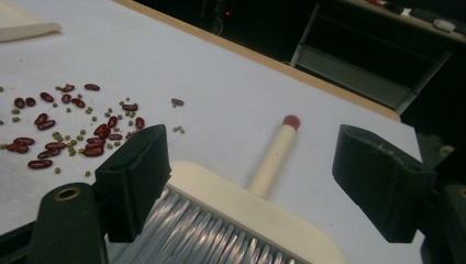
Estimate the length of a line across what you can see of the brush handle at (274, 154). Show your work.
True span ~ 2.2 cm
Edges: (267, 151), (285, 160)
Span in the image = sqrt((285 - 267)**2 + (160 - 151)**2) = 20 px
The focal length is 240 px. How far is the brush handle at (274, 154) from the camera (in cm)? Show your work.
Depth = focal length * true span / span in the image = 240 * 2.2 / 20 = 26.4 cm
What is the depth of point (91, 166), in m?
0.206
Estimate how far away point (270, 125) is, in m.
0.315
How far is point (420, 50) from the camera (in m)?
1.322
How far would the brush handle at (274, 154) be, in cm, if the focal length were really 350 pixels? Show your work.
Depth = focal length * true span / span in the image = 350 * 2.2 / 20 = 38.5 cm
